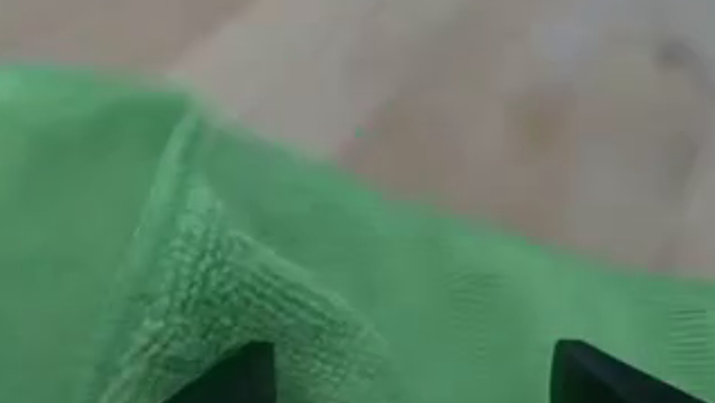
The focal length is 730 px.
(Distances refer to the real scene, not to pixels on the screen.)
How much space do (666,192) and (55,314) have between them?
18.6 cm

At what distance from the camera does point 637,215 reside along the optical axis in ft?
0.73

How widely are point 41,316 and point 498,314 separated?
3.95 inches

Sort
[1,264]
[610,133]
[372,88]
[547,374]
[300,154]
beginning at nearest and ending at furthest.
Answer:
[1,264], [547,374], [300,154], [372,88], [610,133]

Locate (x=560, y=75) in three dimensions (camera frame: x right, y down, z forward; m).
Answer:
(0.068, -0.042, 0.247)

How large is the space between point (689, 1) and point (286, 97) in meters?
0.20

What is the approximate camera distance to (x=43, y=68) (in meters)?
0.16

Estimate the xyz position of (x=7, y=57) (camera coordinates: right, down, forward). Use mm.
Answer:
(-82, -34, 173)

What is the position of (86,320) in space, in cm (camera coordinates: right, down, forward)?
(-5.1, 2.2, 13.5)

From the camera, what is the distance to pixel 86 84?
0.16 metres

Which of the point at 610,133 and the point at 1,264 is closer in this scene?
the point at 1,264

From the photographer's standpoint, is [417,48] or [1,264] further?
[417,48]

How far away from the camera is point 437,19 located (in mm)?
239

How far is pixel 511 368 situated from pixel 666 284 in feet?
0.18

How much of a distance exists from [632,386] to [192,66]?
5.58 inches

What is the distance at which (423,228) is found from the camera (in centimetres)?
18.0

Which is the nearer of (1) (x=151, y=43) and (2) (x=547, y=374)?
(2) (x=547, y=374)

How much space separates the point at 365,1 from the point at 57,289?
136 mm

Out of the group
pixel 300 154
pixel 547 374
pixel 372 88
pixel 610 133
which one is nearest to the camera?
pixel 547 374

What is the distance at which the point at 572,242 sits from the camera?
0.678 feet

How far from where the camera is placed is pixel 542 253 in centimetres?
18.8

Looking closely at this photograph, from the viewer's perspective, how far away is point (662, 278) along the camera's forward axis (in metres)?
0.19

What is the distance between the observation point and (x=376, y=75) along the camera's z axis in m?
0.21
